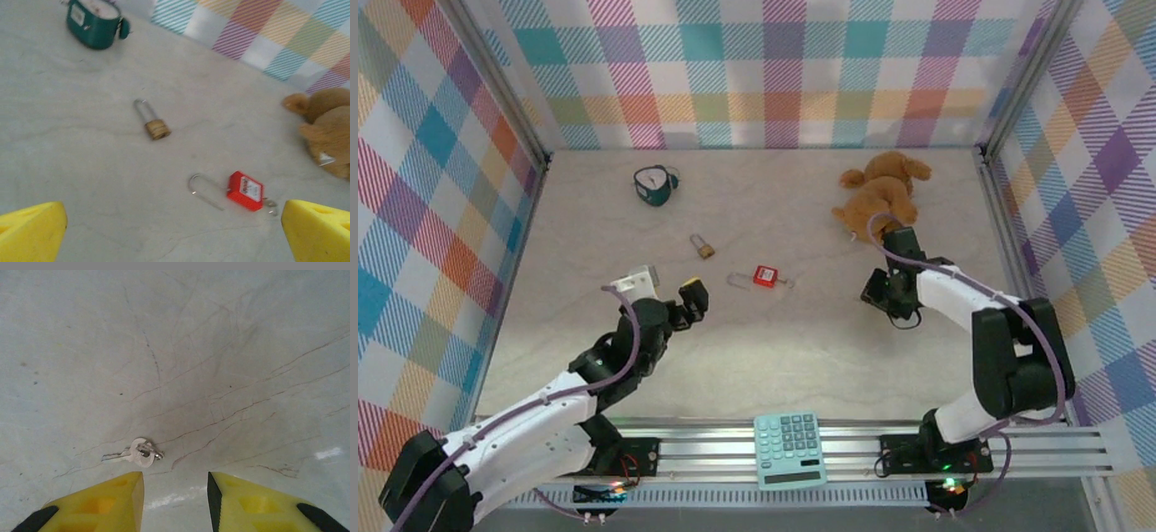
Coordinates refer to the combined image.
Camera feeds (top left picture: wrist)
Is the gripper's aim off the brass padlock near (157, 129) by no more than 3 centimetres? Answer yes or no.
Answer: No.
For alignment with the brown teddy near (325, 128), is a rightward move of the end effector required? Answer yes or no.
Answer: Yes.
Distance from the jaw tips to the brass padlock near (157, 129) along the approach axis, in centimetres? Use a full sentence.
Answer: Depth-wise, along the approach, the brass padlock near (157, 129) lies in front of the fingers by 20.4 centimetres.
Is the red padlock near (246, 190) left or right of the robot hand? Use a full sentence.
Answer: To reach the red padlock near (246, 190), the hand has to go right.
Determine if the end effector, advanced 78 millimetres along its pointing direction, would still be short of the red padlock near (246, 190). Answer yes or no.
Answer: Yes.
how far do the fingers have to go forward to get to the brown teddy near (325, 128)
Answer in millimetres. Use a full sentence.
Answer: The remaining forward travel before the fingers are even with the brown teddy near (325, 128) is 298 millimetres.
